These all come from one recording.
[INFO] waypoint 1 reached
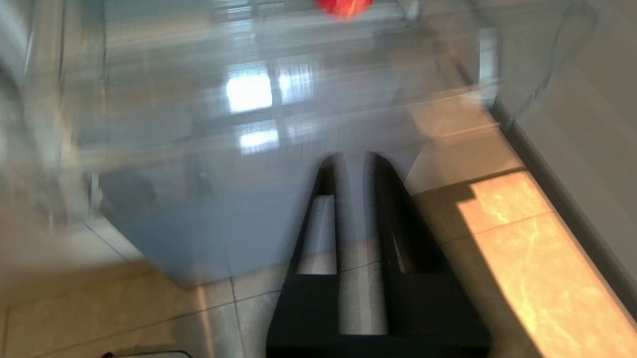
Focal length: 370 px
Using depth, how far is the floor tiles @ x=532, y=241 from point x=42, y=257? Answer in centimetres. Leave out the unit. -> 146.0
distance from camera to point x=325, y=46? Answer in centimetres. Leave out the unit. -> 53.3
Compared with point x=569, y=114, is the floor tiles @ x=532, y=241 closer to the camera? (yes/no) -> no
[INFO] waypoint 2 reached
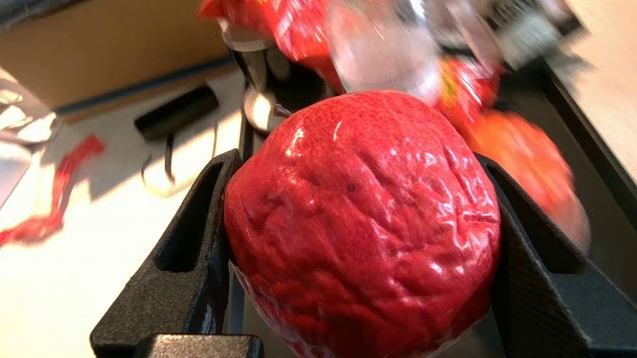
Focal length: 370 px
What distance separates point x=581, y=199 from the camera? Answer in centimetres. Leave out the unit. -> 27.1
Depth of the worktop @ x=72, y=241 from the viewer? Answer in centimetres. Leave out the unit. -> 39.7
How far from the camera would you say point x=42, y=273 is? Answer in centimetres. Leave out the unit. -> 38.2
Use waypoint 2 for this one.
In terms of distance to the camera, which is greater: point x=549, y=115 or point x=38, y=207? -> point x=38, y=207
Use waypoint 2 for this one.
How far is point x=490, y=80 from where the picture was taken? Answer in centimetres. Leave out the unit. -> 32.3
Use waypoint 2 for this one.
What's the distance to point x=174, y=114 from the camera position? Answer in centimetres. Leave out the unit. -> 45.0
